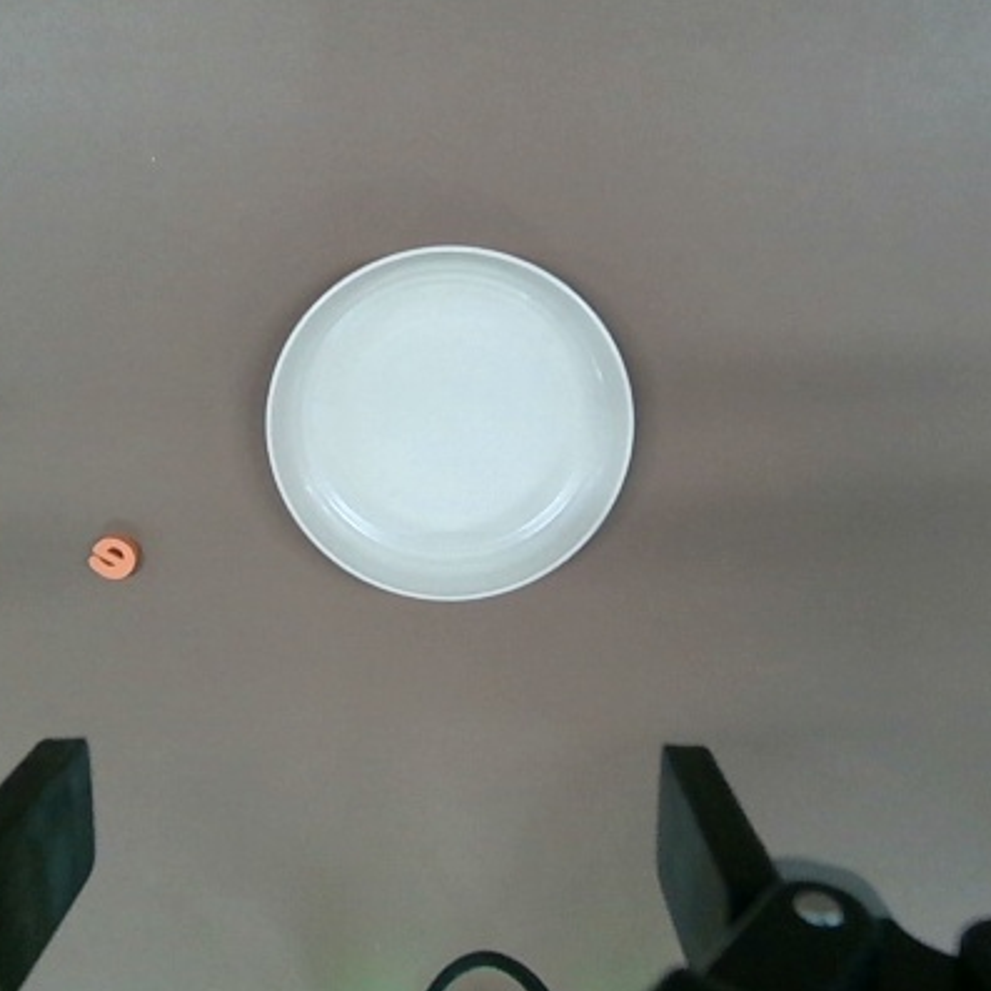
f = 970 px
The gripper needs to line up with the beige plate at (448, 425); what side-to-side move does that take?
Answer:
Right: 0.6 in
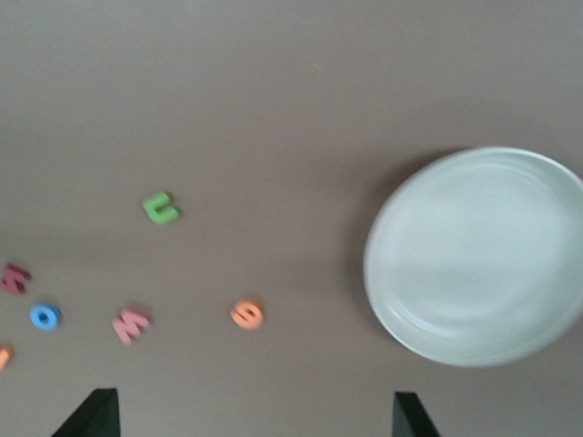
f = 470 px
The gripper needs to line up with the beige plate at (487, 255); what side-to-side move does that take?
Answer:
Right: 7.3 in
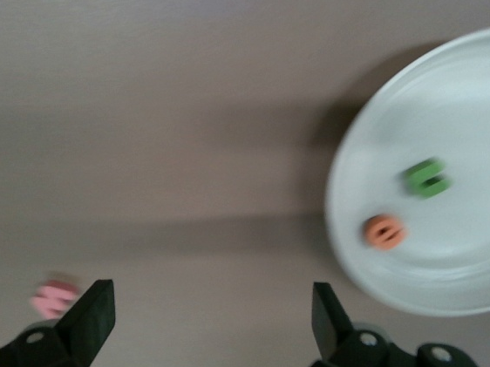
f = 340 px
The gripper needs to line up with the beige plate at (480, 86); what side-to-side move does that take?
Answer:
Right: 6.5 in
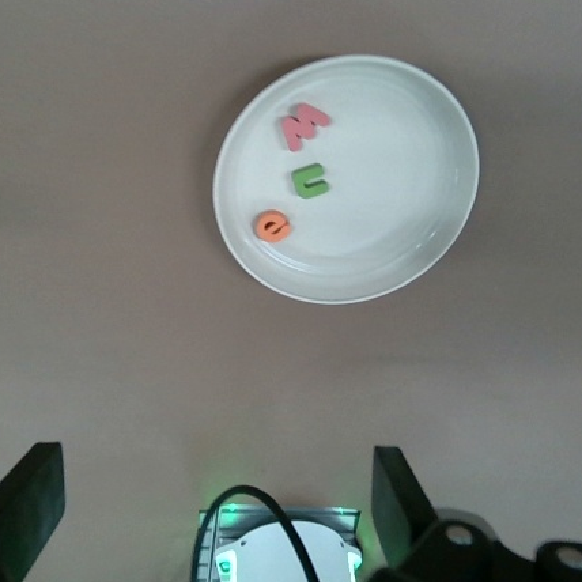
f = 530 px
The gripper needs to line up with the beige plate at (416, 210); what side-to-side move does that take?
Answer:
Right: 5.5 in
